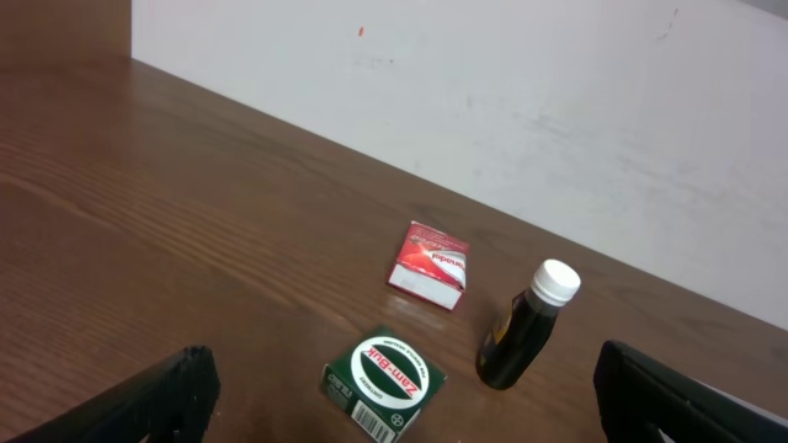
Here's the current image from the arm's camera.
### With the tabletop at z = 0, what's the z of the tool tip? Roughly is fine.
I'd estimate 17 cm.

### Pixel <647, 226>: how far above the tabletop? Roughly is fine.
It's 7 cm up.

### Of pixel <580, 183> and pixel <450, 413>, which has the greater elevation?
Pixel <580, 183> is higher.

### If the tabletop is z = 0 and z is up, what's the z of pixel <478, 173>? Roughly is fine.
It's 4 cm up.

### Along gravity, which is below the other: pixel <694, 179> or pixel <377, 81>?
It's pixel <377, 81>.

